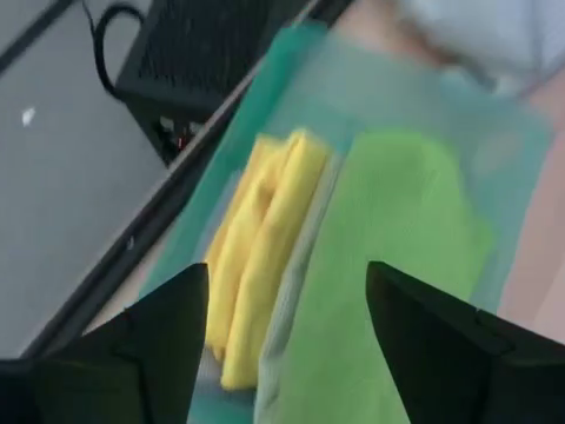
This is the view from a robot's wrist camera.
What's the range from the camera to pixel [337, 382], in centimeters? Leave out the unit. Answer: 17.4
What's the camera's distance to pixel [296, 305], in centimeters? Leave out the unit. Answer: 18.1
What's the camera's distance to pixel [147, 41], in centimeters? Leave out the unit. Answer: 64.4
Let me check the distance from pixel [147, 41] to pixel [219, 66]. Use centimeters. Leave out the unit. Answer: 13.8
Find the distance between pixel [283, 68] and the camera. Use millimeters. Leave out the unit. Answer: 282
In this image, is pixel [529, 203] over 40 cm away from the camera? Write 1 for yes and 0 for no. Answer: 0
